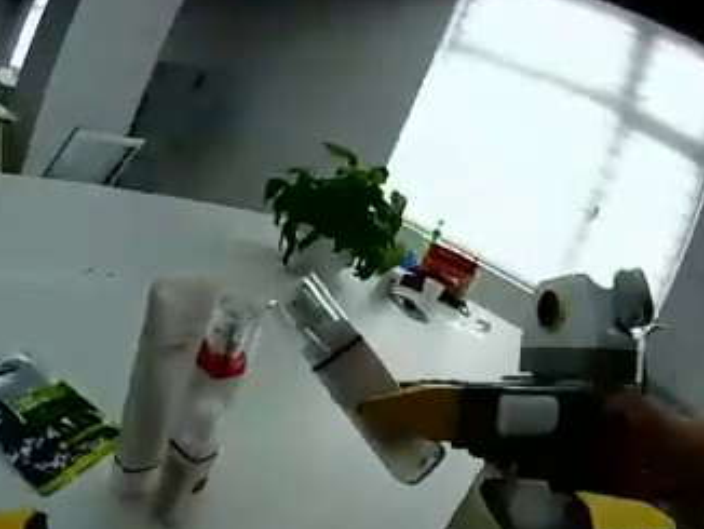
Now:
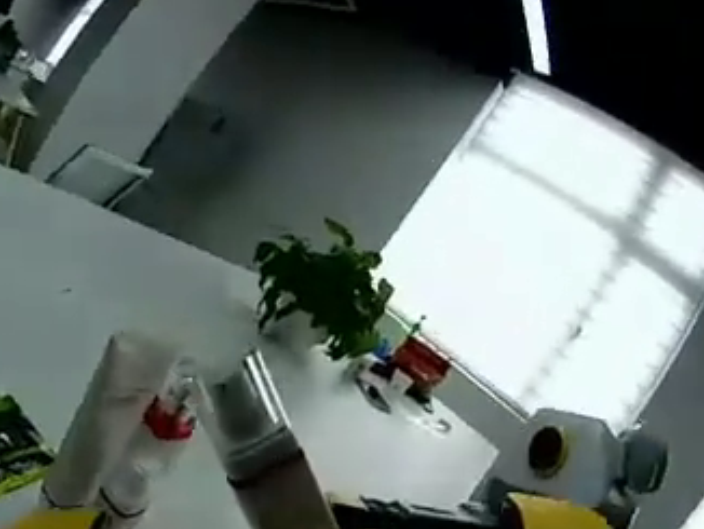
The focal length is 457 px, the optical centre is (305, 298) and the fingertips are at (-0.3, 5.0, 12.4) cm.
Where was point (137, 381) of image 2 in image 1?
[184, 325]
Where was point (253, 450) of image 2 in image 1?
[326, 335]
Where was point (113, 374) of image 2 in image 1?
[160, 323]
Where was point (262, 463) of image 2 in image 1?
[335, 344]
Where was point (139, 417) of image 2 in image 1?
[193, 363]
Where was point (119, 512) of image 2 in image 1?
[191, 458]
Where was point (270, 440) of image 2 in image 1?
[337, 327]
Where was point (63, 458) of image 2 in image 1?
[128, 422]
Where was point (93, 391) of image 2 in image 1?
[144, 347]
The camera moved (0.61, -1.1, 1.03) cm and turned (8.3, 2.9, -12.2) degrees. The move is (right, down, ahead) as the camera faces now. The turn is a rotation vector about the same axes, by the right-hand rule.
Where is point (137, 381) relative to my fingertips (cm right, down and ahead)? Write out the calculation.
Same point in image 1: (184, 325)
Lens distortion: too large to triangulate
Depth by eye ≈ 27.3 cm
Right of the camera ≈ -10.7 cm
Down from the camera ≈ 5.2 cm
Offset = (right, down, depth) - fingertips = (-10.7, 5.2, 27.3) - (-0.3, 5.0, 12.4) = (-10.4, 0.2, 14.9) cm
If I closed now, would that point be between the fingertips? no
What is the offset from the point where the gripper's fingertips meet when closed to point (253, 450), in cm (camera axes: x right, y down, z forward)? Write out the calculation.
Same point in image 1: (326, 335)
Lens distortion: too large to triangulate
Depth by eye ≈ 14.4 cm
Right of the camera ≈ -1.7 cm
Down from the camera ≈ 5.0 cm
Offset = (right, down, depth) - fingertips = (-1.7, 5.0, 14.4) - (-0.3, 5.0, 12.4) = (-1.4, 0.0, 2.0) cm
If I closed now, would that point be between the fingertips? no
